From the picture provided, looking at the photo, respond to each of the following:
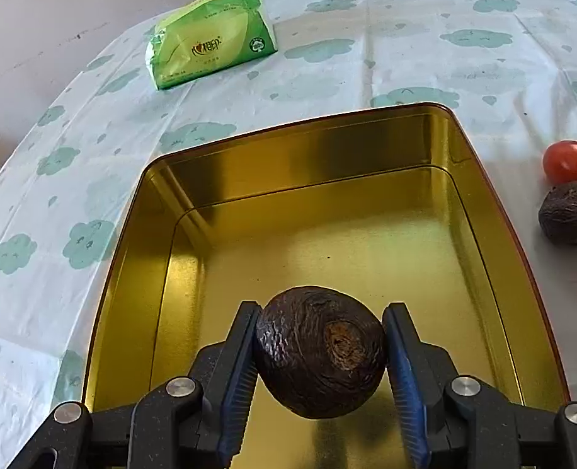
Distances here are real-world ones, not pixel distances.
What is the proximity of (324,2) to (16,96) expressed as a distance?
1305 mm

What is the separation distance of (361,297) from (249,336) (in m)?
0.094

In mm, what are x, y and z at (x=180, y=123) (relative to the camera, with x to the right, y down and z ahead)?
(-99, -99, 331)

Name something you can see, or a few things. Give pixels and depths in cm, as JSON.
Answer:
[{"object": "gold metal tin", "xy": [302, 158], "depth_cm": 21.8}, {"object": "dark brown wrinkled passion fruit", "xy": [320, 352], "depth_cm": 9.9}, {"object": "green tissue pack", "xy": [211, 38], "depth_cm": 35.2}]

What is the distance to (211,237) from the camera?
9.23 inches

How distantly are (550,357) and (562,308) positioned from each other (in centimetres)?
6.8

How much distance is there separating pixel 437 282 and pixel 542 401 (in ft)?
0.269

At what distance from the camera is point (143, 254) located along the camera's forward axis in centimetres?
20.1

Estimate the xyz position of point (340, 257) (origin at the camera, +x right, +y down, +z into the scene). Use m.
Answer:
(0.027, 0.012, 0.203)

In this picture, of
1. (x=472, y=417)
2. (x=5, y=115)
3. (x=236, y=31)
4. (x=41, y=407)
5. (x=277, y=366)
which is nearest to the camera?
(x=472, y=417)

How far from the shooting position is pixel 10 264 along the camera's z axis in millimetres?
283

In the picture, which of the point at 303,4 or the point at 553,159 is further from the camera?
the point at 303,4

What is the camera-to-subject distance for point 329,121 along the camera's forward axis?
199mm

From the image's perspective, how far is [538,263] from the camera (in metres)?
0.168

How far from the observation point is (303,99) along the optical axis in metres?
0.303

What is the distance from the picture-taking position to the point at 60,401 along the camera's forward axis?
0.191 meters

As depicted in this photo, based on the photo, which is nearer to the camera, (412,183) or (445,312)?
(445,312)

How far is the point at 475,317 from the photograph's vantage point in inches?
6.43
